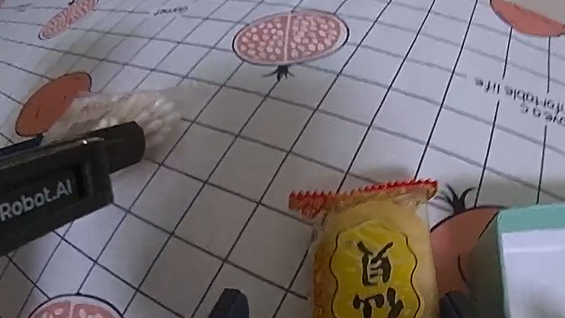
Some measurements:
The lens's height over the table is 140mm.
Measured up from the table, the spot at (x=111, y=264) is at 0mm.
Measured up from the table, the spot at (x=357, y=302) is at 25mm.
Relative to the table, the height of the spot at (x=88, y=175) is 70mm.
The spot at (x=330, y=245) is 23mm above the table.
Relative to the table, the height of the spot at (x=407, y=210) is 25mm.
